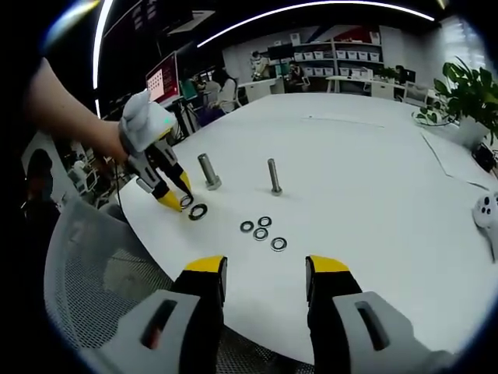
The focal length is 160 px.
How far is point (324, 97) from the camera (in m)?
0.788
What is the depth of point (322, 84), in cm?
393.7
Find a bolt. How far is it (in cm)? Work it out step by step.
Position in the image: (208, 171)
Endpoints: (201, 154), (216, 189)
Span in pixels = √((216 − 201)² + (189 − 154)²) = 38 px
True span ≈ 7.1 cm
Distance = focal length × true span ÷ span in pixels = 160 × 7.1 ÷ 38 = 29.9 cm
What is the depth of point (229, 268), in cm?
17.6
